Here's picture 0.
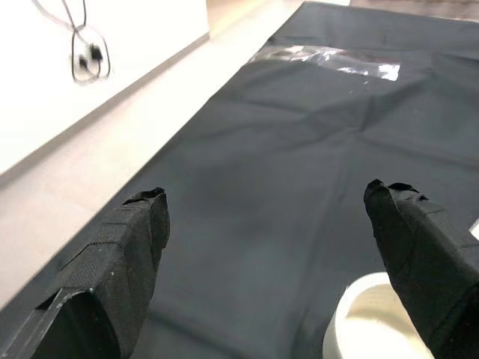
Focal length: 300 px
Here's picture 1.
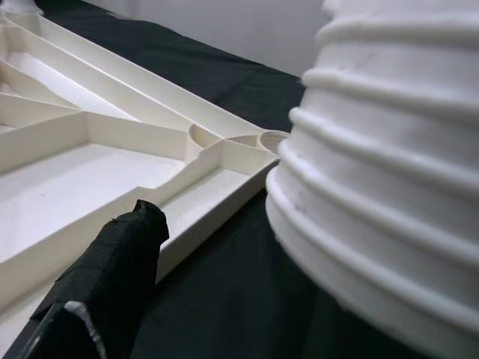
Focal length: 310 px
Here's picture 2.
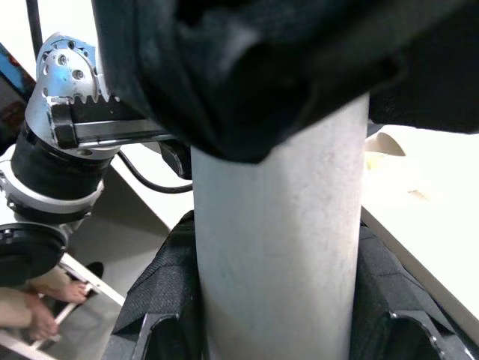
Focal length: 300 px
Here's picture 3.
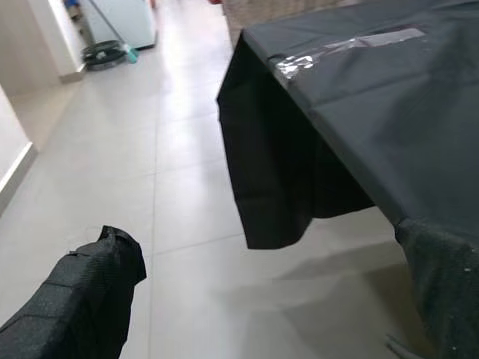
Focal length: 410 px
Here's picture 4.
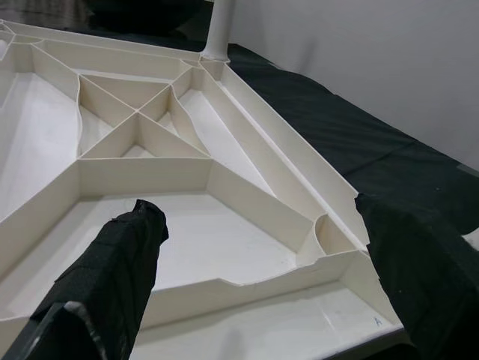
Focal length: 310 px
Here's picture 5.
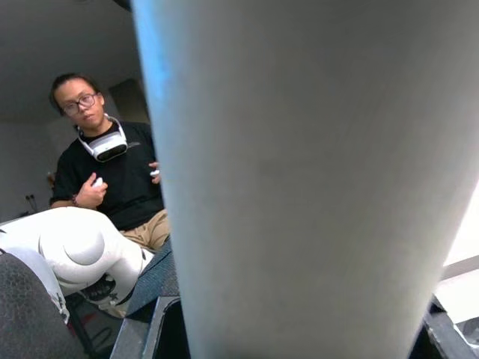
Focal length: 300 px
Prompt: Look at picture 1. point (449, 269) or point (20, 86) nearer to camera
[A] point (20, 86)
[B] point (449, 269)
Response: [B]

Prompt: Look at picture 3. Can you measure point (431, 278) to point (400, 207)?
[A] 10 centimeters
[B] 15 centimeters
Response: [B]

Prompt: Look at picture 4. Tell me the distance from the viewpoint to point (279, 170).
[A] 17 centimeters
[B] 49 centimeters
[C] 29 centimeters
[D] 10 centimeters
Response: [C]

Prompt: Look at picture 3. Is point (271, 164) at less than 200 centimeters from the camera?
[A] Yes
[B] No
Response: [A]

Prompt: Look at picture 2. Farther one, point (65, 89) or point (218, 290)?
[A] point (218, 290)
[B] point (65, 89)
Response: [B]

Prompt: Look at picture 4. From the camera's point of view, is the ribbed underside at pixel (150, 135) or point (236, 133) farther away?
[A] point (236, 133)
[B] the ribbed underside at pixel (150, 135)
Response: [A]

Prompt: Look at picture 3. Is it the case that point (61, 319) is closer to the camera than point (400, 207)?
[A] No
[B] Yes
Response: [B]

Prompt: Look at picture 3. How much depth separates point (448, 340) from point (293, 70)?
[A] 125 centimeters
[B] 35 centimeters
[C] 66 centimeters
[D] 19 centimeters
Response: [B]

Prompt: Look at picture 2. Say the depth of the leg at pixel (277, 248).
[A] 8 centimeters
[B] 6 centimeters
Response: [B]

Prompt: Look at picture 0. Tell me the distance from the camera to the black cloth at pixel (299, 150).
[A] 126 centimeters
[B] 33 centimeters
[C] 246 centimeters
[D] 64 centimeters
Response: [B]

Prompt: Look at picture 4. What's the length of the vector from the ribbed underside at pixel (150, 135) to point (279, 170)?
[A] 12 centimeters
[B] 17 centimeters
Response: [A]

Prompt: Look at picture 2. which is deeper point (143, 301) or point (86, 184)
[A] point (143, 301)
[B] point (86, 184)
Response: [B]

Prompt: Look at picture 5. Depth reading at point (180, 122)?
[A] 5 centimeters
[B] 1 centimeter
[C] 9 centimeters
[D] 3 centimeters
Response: [A]

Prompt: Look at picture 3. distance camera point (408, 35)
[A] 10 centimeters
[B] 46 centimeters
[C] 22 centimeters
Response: [B]

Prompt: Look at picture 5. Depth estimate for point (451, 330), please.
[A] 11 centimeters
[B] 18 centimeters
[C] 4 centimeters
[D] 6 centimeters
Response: [D]

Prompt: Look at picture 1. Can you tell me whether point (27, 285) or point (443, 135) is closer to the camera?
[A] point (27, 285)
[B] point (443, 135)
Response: [B]

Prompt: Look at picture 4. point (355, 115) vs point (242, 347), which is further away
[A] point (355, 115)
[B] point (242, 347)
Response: [A]

